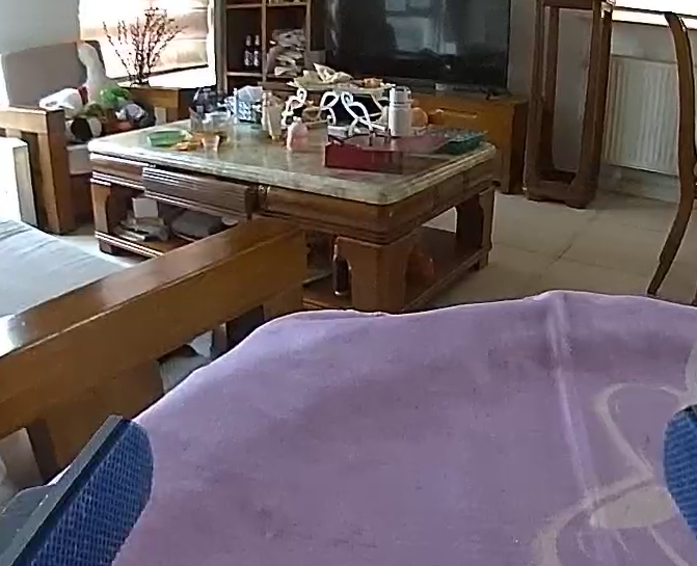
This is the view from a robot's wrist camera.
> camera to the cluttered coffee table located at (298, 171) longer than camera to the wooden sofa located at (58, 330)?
Yes.
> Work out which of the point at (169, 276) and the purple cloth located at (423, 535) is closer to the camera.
purple cloth located at (423, 535)
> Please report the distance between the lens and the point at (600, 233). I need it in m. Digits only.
2.67
